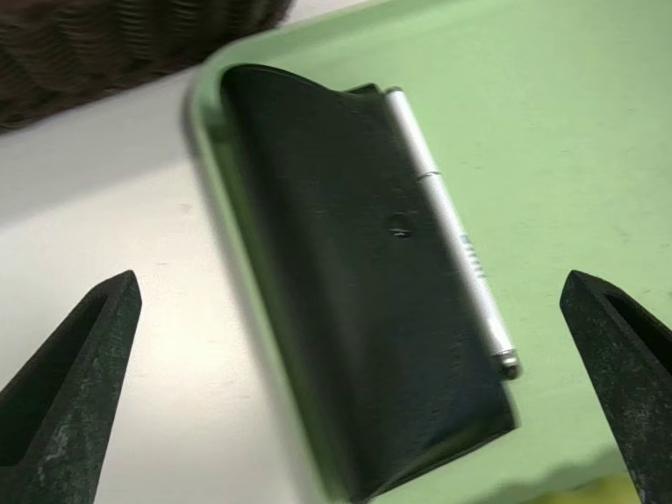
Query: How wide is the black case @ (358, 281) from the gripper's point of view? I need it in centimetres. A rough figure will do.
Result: About 8 centimetres
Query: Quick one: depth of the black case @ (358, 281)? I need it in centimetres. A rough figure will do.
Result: About 20 centimetres
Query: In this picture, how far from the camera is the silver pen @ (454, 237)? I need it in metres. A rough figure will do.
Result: About 0.23 metres
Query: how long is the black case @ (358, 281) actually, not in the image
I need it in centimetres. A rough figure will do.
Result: About 17 centimetres
